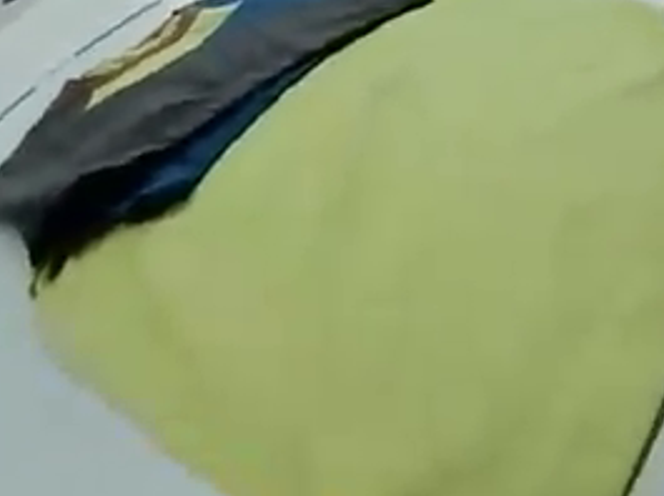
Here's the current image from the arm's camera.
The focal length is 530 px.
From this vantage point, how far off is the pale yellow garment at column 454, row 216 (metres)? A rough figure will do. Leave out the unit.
0.19
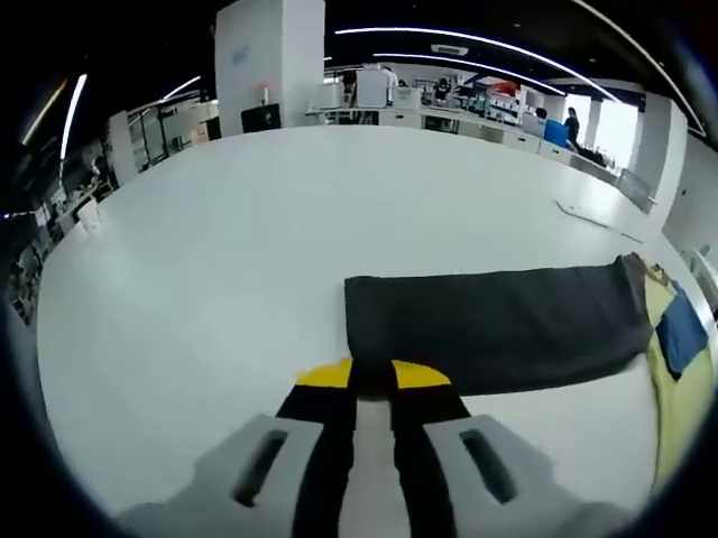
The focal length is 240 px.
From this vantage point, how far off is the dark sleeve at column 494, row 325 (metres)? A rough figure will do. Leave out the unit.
0.13
